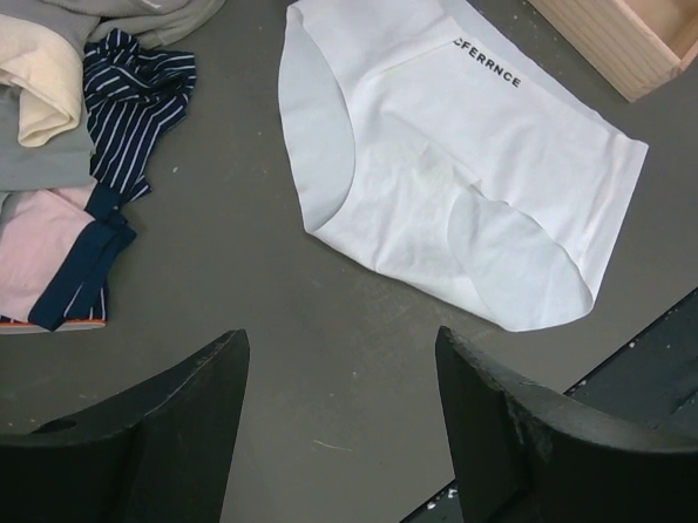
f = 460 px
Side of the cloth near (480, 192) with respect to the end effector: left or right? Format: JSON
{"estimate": "right"}
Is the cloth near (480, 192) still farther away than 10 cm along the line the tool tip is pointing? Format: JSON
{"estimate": true}
